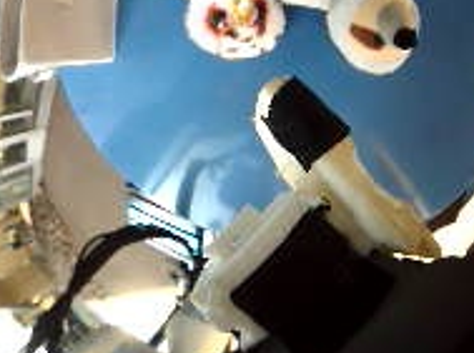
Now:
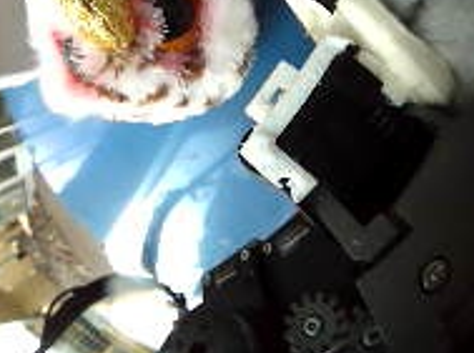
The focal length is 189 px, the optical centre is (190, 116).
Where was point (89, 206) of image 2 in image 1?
[139, 154]
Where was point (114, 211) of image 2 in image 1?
[166, 151]
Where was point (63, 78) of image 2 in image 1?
[203, 29]
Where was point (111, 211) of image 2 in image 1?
[163, 152]
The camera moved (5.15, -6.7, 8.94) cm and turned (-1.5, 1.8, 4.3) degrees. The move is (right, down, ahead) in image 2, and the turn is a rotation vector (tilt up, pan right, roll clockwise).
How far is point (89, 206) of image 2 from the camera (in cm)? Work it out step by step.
Same point in image 1: (139, 154)
Lens distortion: too large to triangulate
Estimated depth ≈ 24.4 cm
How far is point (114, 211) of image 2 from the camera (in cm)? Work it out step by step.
Same point in image 1: (166, 151)
Lens distortion: too large to triangulate
Estimated depth ≈ 21.1 cm
